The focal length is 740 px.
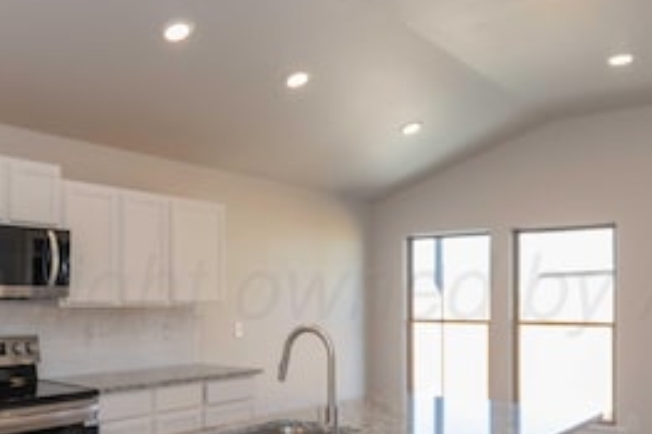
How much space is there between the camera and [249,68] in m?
4.45

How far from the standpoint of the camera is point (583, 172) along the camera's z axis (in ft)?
22.5

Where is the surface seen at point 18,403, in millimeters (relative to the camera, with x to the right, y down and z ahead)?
(-1506, 909, 3344)

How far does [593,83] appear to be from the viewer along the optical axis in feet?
19.6

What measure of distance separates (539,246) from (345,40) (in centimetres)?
341

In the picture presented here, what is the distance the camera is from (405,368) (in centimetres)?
766

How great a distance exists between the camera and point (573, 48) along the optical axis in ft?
16.9

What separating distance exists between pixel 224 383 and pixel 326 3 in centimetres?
243

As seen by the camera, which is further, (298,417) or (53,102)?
(53,102)

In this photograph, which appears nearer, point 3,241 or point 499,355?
point 3,241

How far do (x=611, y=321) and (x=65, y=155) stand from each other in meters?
4.71

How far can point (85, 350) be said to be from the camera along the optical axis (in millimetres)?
4556

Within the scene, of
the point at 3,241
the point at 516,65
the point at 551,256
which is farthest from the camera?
the point at 551,256

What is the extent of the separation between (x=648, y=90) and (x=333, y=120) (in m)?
2.43

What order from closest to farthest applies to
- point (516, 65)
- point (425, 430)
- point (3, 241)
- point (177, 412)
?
point (425, 430) < point (3, 241) < point (177, 412) < point (516, 65)

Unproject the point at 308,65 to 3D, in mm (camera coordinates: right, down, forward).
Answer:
(-140, -905, 4666)

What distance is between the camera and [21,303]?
413cm

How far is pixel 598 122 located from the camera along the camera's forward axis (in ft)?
22.5

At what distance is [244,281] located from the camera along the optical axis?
6.16 metres

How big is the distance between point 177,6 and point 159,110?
1058 mm

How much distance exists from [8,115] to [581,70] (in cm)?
387

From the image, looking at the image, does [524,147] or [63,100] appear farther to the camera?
[524,147]

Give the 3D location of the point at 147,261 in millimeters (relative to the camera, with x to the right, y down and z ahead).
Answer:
(-1171, 291, 4671)
